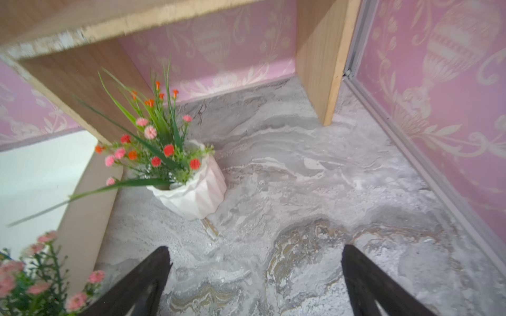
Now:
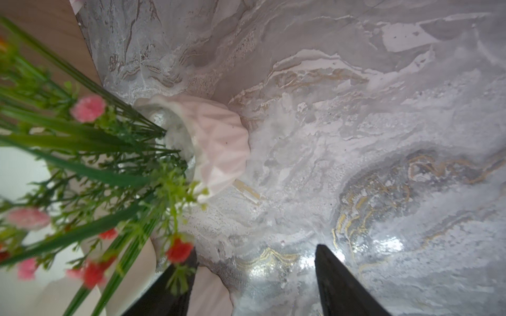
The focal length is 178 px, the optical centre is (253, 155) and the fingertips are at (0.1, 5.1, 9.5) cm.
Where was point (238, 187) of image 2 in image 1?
[204, 224]
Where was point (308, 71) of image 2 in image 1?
[268, 166]
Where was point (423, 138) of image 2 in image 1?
[322, 212]
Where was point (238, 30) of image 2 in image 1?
[239, 141]
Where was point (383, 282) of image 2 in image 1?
out of view
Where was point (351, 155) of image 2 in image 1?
[284, 214]
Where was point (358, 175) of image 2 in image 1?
[287, 228]
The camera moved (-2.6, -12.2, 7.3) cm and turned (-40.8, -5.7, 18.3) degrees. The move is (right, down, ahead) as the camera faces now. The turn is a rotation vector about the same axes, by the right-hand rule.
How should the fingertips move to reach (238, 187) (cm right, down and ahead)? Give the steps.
Match in image 1: (204, 224)
Lens distortion: small
Without the rotation = (204, 224) rotated by (40.8, 5.7, -18.3) degrees = (227, 102)
Shift in y = 102 - 187 = -85 px
Pixels from centre = 102 - 155 = -53 px
Depth = (focal length * move down - pixels from centre * move ahead) / shift = (178 * (-12.2) - (-53) * 7.3) / (-85) = (-2171.6 - (-386.9)) / (-85) = -1784.7 / (-85) = 21.0 cm
Right of the camera ~ -1.7 cm
Down from the camera ~ 3.6 cm
Offset = (right, down, depth) - fingertips = (-1.7, 3.6, 21.0) - (0.1, 5.1, 9.5) = (-1.8, -1.5, 11.5) cm
Is that point where the fingertips would close? no
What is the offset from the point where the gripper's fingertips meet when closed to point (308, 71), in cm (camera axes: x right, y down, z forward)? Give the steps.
Match in image 1: (268, 166)
Lens distortion: small, but non-square pixels can throw off triangulation
Depth by eye ~ 16.4 cm
Right of the camera ~ 5.1 cm
Down from the camera ~ -7.2 cm
Offset = (right, down, depth) - fingertips = (5.1, -7.2, 16.4) - (0.1, 5.1, 9.5) = (5.0, -12.3, 6.9) cm
Is that point where the fingertips would close? no
